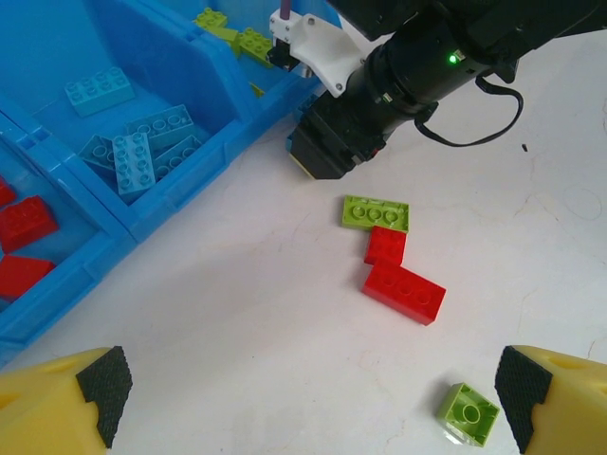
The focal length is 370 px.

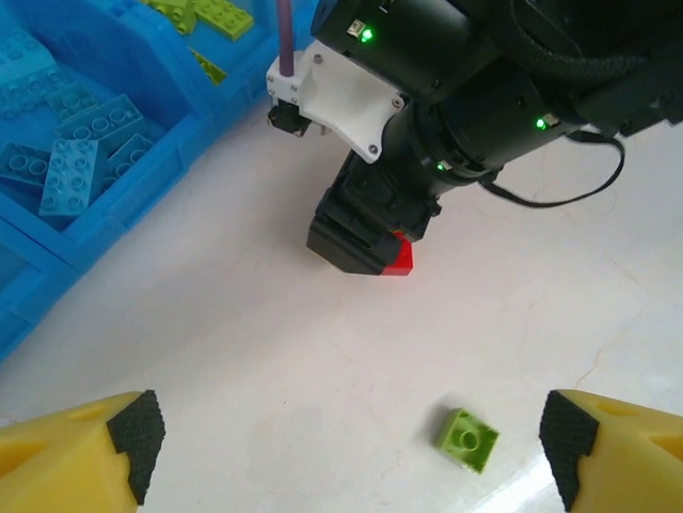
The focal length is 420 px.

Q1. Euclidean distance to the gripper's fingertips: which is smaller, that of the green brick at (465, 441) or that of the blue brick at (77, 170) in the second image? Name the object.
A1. The green brick.

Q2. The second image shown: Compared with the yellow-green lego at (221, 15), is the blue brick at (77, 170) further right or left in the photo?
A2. Left.

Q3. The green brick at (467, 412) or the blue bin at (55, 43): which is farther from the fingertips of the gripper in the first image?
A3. The blue bin.

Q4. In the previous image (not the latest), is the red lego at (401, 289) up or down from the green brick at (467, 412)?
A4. Up.

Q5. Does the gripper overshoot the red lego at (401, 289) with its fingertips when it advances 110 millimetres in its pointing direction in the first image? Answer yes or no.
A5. No.

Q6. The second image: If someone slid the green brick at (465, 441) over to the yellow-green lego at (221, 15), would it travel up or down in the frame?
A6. Up.

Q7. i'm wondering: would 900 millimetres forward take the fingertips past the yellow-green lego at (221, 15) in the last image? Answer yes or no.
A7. Yes.

